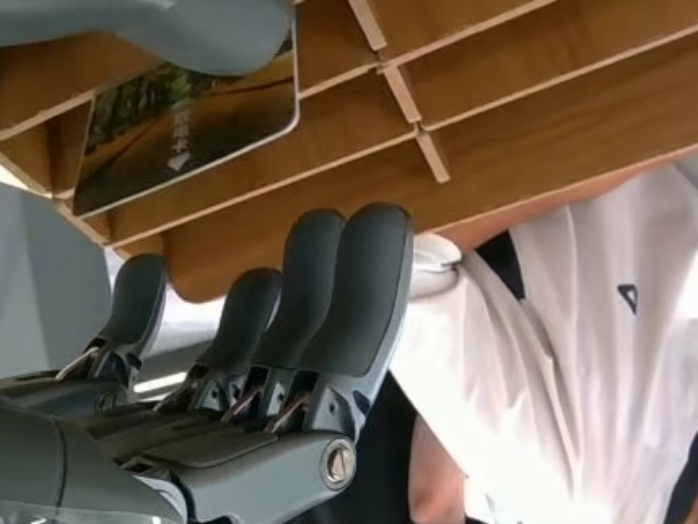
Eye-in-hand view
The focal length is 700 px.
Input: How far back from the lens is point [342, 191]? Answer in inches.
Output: 8.6
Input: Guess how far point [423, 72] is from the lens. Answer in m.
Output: 0.181
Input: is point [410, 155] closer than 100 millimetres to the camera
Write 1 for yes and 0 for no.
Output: 0
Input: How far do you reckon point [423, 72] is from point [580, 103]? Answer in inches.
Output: 1.7
